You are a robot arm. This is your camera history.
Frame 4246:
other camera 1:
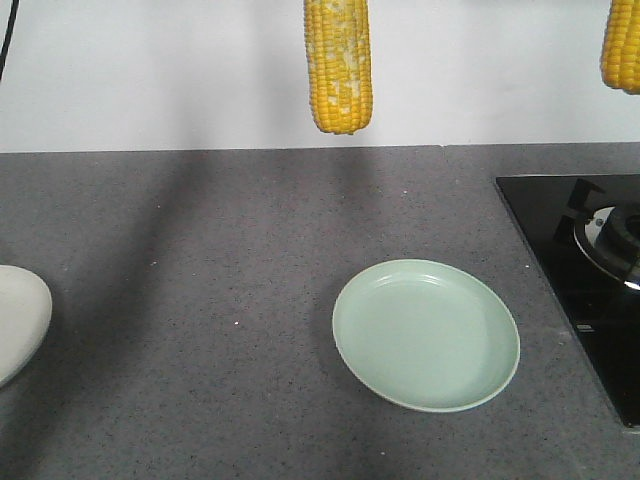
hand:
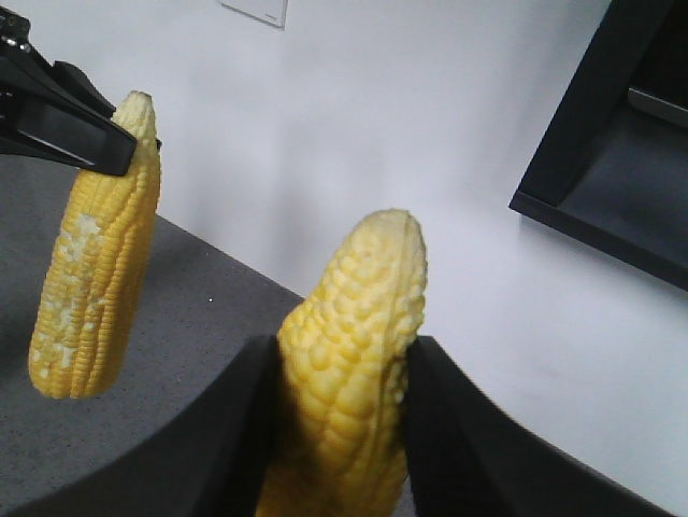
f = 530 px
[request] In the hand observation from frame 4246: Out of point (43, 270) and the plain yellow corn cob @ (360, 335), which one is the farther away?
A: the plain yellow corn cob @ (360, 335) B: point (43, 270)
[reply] B
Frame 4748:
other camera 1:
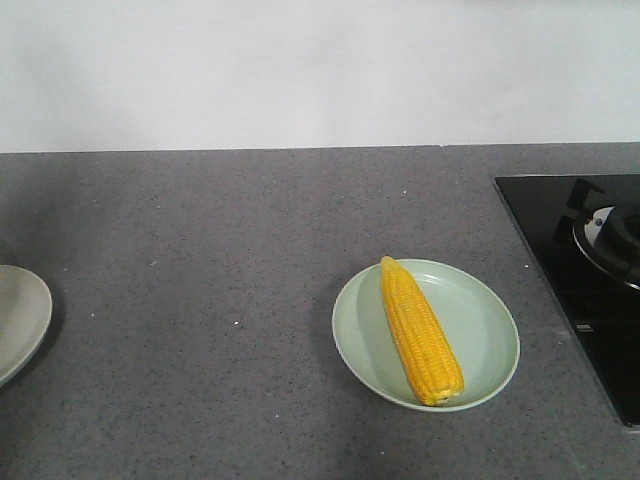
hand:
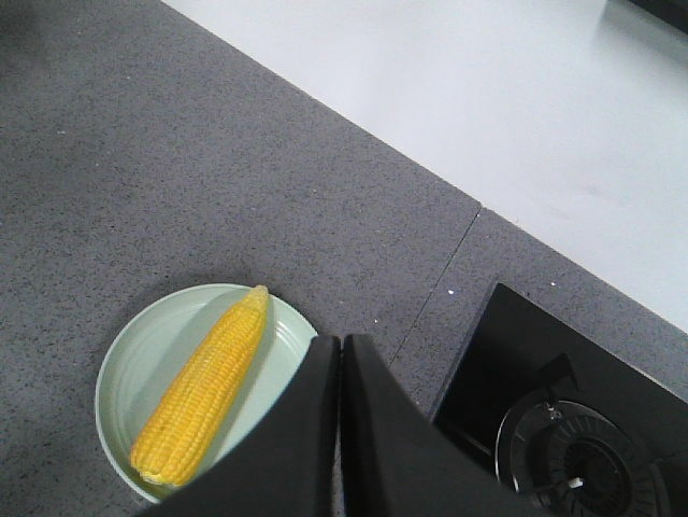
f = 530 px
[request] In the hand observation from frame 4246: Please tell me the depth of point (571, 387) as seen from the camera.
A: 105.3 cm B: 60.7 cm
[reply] B
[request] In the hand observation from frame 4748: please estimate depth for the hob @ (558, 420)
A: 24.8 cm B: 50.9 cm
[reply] B
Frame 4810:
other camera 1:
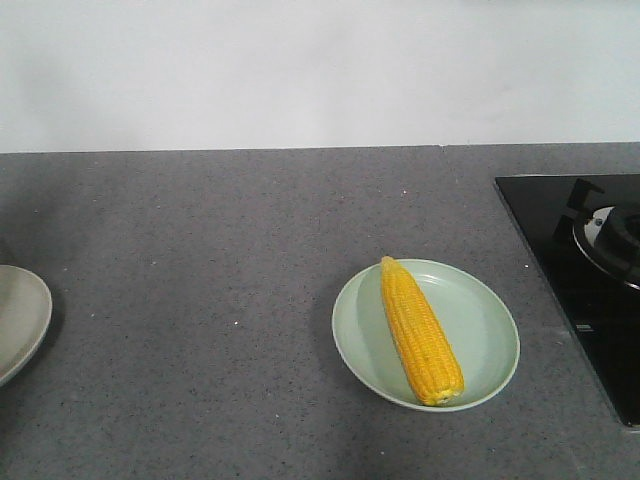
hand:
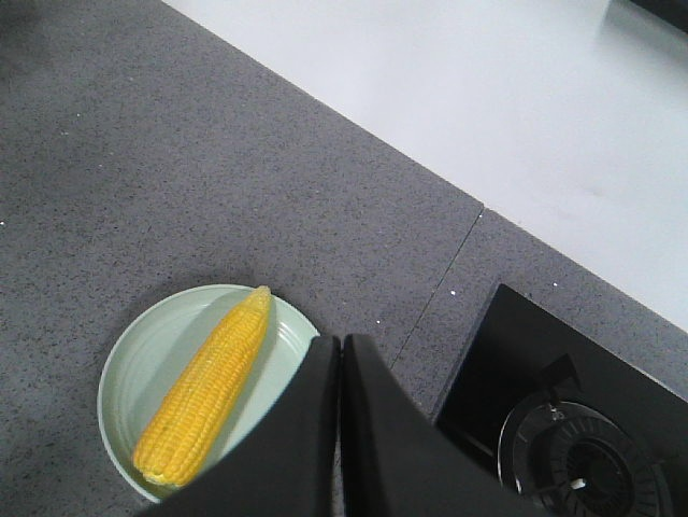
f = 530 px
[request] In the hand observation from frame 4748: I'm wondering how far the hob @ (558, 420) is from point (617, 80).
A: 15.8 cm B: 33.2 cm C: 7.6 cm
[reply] B
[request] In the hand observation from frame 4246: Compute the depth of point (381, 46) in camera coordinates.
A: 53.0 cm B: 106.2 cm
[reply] A
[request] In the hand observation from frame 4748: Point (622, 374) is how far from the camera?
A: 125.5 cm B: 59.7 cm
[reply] B
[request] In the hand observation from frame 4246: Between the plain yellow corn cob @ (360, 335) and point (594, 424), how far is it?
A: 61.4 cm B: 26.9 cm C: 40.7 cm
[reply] A
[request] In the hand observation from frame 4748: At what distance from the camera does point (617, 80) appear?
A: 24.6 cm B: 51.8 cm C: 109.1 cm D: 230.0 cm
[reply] B
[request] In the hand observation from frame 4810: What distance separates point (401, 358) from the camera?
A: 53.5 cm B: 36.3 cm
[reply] A
